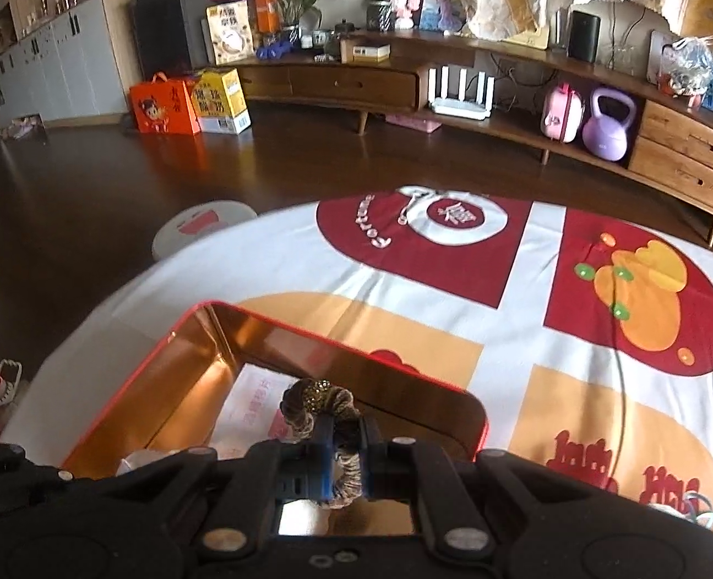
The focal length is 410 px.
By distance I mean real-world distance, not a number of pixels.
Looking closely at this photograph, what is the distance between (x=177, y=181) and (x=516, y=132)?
1374 mm

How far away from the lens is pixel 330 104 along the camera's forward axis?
166.7cm

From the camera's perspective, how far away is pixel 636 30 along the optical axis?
111.0cm

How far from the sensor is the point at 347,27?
154.7 centimetres

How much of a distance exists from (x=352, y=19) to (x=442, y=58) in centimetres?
52.4

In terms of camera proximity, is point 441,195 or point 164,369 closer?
point 164,369

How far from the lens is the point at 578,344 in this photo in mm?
283

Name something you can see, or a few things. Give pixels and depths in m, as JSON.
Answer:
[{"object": "tin", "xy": [401, 372], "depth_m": 0.205}, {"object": "scrunchie", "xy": [323, 404], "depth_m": 0.138}]

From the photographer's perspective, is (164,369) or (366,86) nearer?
(164,369)

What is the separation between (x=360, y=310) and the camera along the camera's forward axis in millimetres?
316

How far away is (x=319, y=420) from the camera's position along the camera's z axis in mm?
127

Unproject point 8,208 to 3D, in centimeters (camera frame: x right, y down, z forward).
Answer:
(-198.5, -52.5, 169.7)

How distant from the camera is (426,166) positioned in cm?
152.0

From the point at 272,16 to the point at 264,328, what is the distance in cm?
207.8

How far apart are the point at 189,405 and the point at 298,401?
14.4 cm

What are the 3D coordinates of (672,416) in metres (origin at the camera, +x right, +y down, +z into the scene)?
(0.238, 0.088, 0.229)

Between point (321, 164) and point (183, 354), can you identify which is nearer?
point (183, 354)

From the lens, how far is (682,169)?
1.086 m
